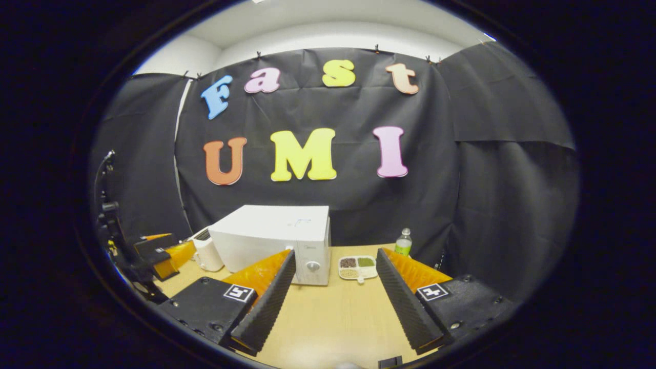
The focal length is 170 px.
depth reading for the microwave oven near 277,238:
442 mm
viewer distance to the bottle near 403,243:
526 mm
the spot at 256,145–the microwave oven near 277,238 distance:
637 mm
